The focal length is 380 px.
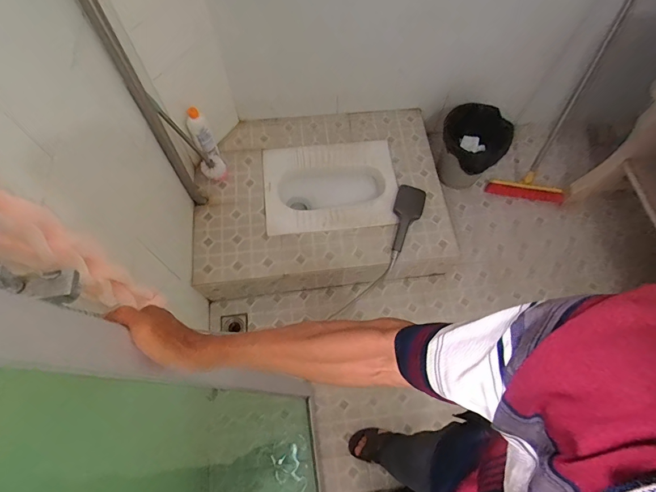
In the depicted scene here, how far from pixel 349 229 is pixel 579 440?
3.818ft

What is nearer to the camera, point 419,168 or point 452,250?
point 452,250

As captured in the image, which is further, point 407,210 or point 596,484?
point 407,210

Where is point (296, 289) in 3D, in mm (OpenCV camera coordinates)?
(-121, 166, 1446)

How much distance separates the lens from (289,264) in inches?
52.10

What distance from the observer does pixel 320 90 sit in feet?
4.841

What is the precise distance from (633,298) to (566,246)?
147.5 centimetres

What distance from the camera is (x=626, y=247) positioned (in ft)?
4.773

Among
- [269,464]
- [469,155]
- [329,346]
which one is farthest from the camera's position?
[469,155]

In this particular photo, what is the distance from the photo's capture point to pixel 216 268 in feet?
4.210

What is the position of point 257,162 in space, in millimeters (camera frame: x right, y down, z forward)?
(-279, -329, 1497)

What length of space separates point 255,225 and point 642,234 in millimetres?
1449

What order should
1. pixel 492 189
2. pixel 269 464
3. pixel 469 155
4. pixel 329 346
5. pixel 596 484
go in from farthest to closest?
1. pixel 492 189
2. pixel 469 155
3. pixel 269 464
4. pixel 329 346
5. pixel 596 484

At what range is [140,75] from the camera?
1057 mm

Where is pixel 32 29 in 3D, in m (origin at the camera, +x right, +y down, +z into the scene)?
(-0.485, -0.356, 0.626)

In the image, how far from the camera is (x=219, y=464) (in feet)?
3.935

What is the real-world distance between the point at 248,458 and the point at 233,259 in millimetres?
656

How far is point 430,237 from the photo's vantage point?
134.2cm

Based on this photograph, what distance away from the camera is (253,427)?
1278mm

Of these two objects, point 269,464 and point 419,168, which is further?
point 419,168

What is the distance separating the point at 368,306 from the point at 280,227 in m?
0.443

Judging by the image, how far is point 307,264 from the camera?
1.327m

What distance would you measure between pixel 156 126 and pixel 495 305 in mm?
1241
